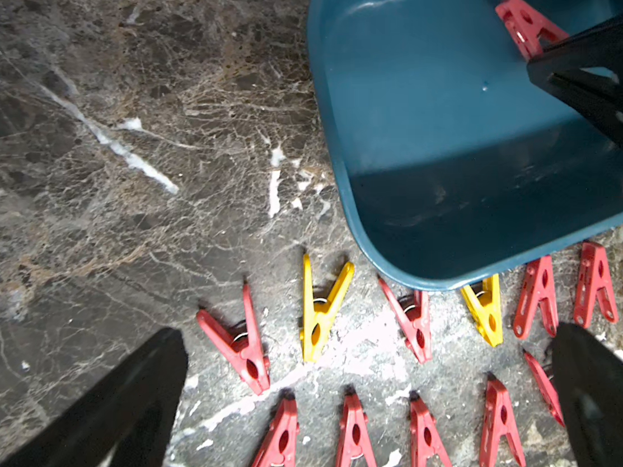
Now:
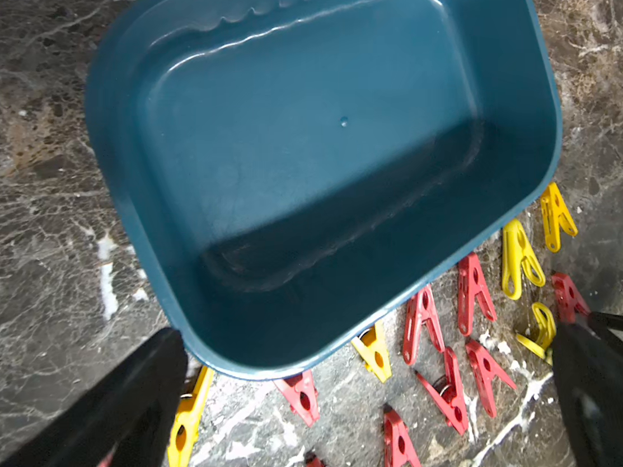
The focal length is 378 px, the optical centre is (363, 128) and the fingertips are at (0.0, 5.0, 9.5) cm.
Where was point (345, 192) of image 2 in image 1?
[477, 155]
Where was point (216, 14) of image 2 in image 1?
out of view
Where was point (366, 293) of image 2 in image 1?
[486, 247]
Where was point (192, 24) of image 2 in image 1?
out of view
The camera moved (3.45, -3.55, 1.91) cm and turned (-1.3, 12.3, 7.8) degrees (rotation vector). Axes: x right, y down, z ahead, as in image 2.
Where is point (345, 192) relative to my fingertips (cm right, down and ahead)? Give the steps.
Match in image 1: (477, 155)
Lens distortion: small
Corrected for the turn = (477, 155) rotated by (1.3, -12.3, -7.8) degrees = (395, 136)
Disparity in y = 136 - 192 = -56 px
Pixels from centre = 136 - 128 = 8 px
Depth = (focal length * move down - pixels from centre * move ahead) / disparity = (378 * (-3.55) - 8 * 1.91) / (-56) = (-1341.9 - 15.28) / (-56) = -1357.18 / (-56) = 24.2 cm
Right of the camera ~ -1.2 cm
Down from the camera ~ 3.9 cm
Offset = (right, down, depth) - fingertips = (-1.2, 3.9, 24.2) - (0.0, 5.0, 9.5) = (-1.2, -1.1, 14.7) cm
Between the fingers? no
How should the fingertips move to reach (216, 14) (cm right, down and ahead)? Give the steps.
Match in image 1: out of view, so can't triangulate
Estimated depth ~ 18.5 cm
Right of the camera ~ -7.2 cm
Down from the camera ~ -5.2 cm
Offset = (right, down, depth) - fingertips = (-7.2, -5.2, 18.5) - (0.0, 5.0, 9.5) = (-7.2, -10.2, 9.0) cm
Between the fingers? no
